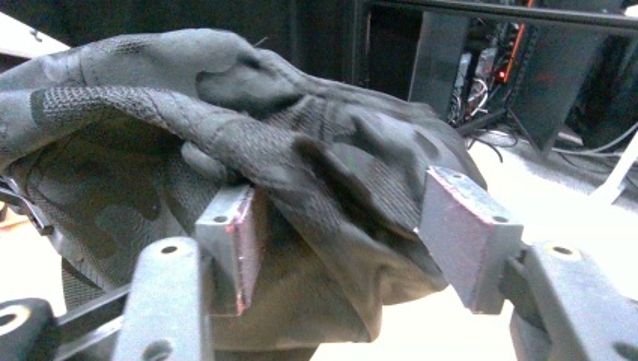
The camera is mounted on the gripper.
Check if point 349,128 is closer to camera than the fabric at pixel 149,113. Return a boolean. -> False
